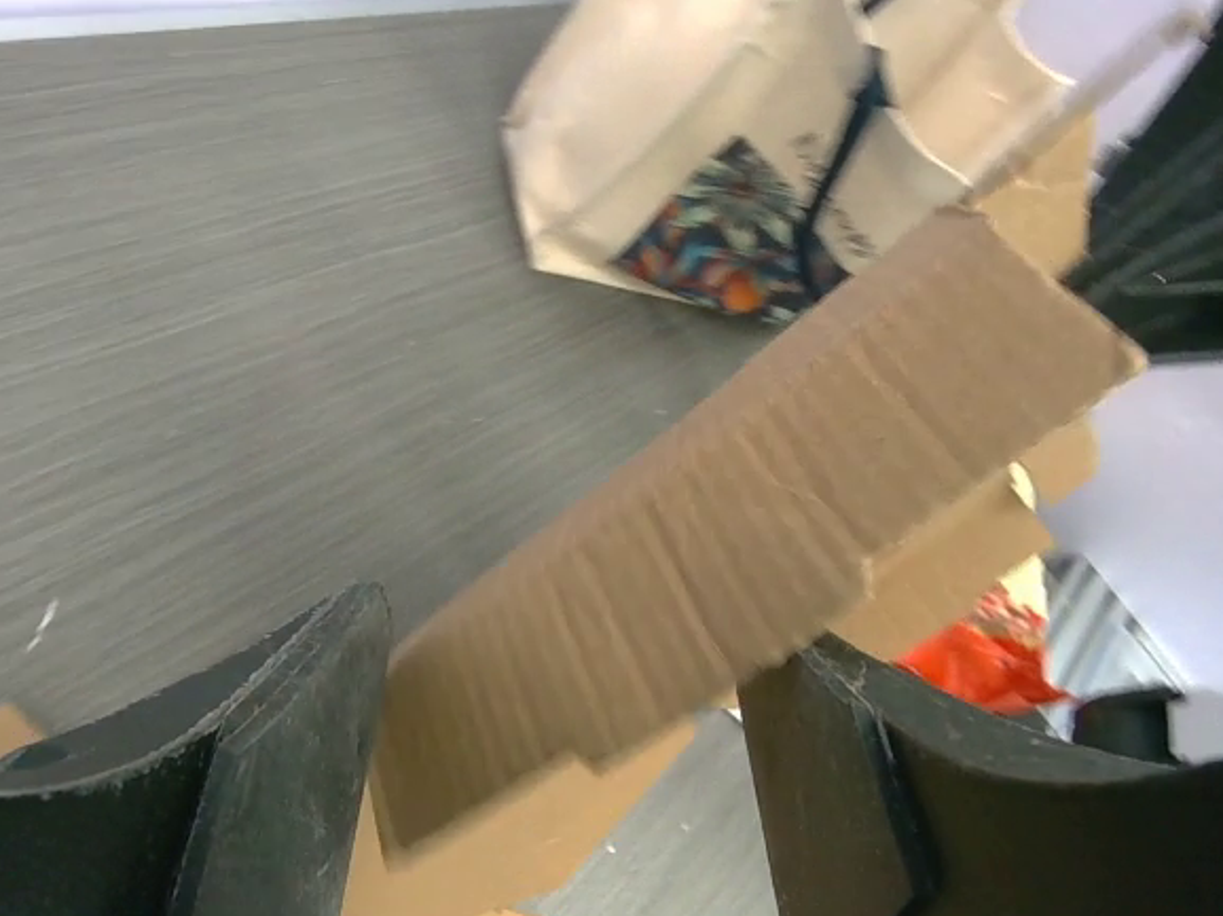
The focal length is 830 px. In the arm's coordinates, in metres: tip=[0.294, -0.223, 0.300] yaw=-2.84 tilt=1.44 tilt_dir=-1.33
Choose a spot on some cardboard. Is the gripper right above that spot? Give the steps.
Cardboard: pixel (771, 521)
Going straight down, the gripper lands at: (558, 605)
Offset right in the picture ≈ 0.013 m
Offset up in the picture ≈ -0.003 m
Picture right, in the arm's axes = (cos(yaw), sin(yaw)) = (cos(-2.84), sin(-2.84)) = (-0.955, -0.297)
Picture up, in the arm's axes = (-sin(yaw), cos(yaw)) = (0.297, -0.955)
Move = offset right · picture right + offset up · picture up = 0.013 · (-0.955, -0.297) + (-0.003) · (0.297, -0.955) = (-0.013, -0.001) m
Goal = tip + move = (0.294, -0.223) + (-0.013, -0.001) = (0.281, -0.224) m
Distance to move = √((-0.013)² + (-0.001)²) = 0.013 m
Lined up (within 0.02 m)? 0.013 < 0.02, so yes
